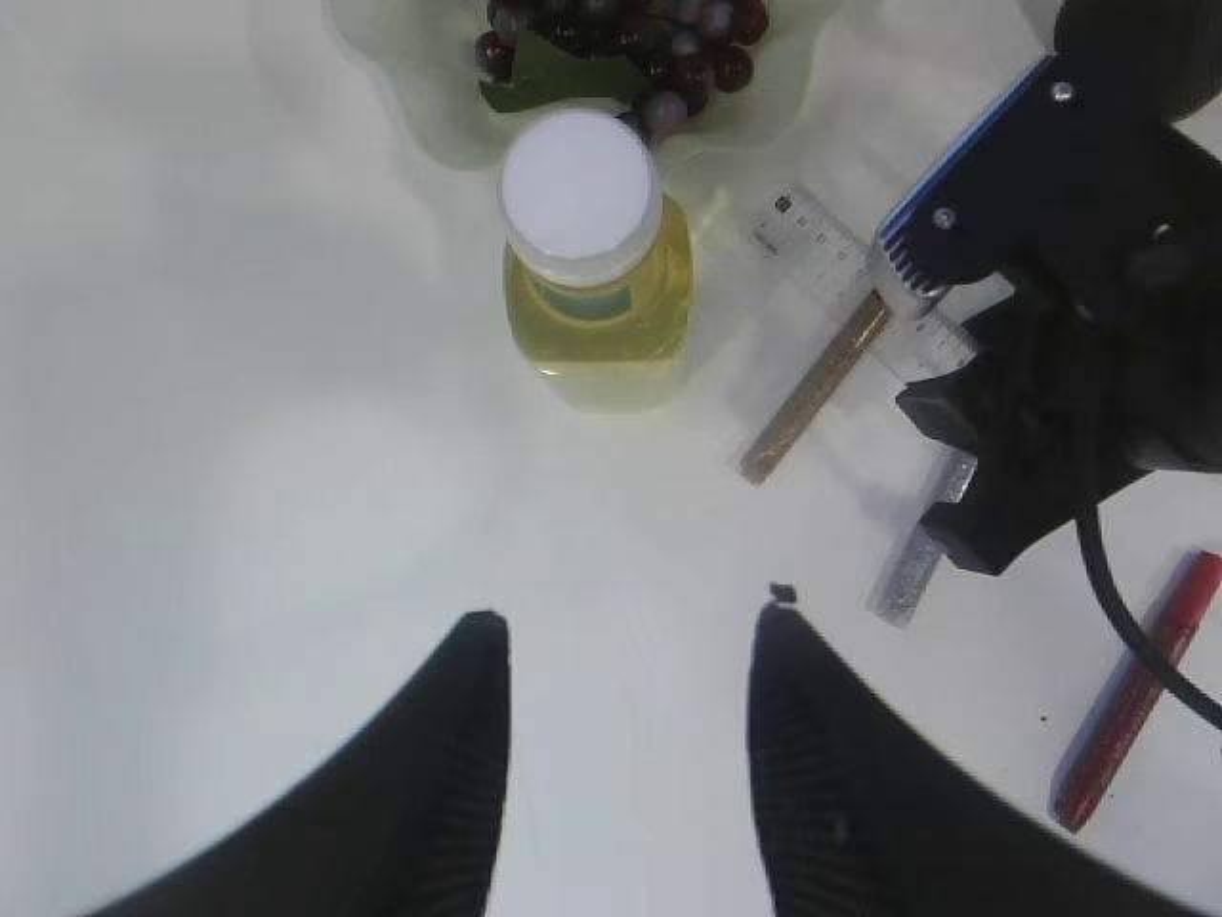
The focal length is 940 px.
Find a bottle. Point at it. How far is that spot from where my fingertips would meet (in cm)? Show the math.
Where the fingertips would meet: at (630, 674), depth ≈ 12.0 cm
Bottle: at (600, 277), depth ≈ 23.9 cm
Ahead = object depth - fingertip depth = 23.9 - 12.0 = 11.9 cm
Right of the fingertips ≈ -0.5 cm
Down from the fingertips ≈ -7.0 cm
Distance = sqrt(ahead^2 + right^2 + down^2) = sqrt(11.9^2 + (-0.5)^2 + (-7.0)^2) = 13.8 cm
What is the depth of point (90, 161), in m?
0.450
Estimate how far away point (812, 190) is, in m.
0.432
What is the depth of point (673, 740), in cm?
40.7
